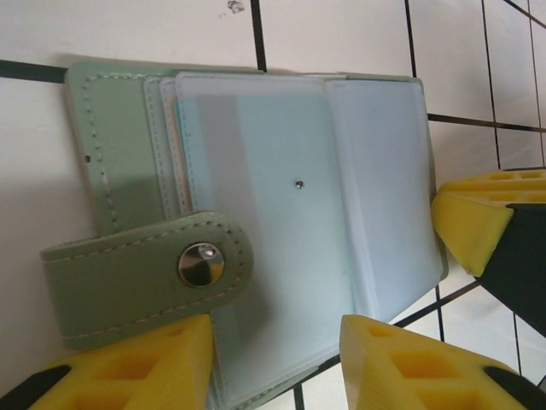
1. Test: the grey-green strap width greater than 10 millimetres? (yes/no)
yes
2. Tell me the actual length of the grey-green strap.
42 millimetres
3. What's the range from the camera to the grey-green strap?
71 millimetres
